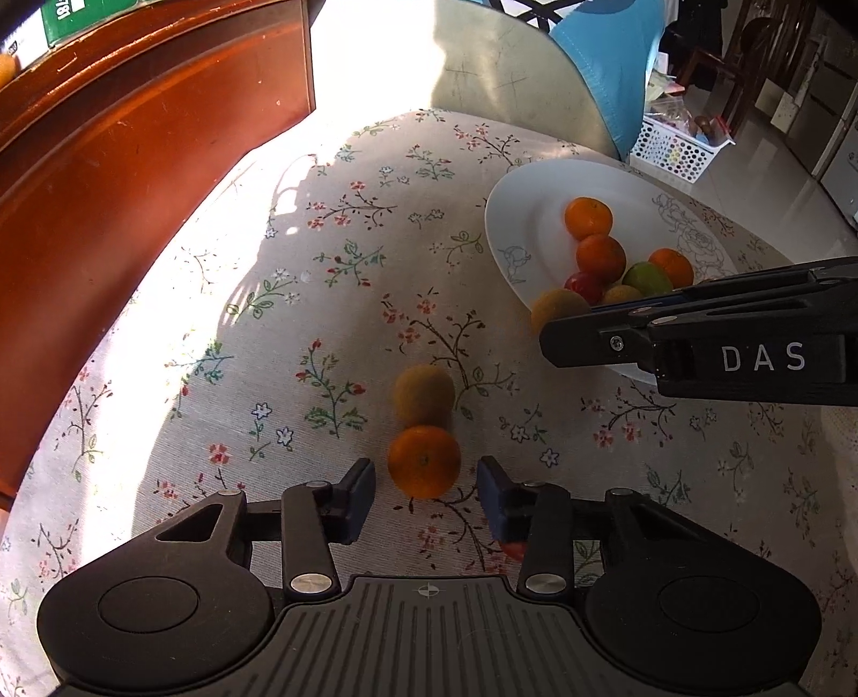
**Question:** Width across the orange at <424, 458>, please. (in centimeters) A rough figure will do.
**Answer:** 3 cm

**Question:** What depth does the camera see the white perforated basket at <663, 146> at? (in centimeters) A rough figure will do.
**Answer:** 92 cm

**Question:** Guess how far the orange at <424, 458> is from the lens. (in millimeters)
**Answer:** 151 mm

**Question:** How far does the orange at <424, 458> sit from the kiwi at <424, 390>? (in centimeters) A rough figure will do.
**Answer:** 3 cm

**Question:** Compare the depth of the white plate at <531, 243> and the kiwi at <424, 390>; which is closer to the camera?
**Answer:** the kiwi

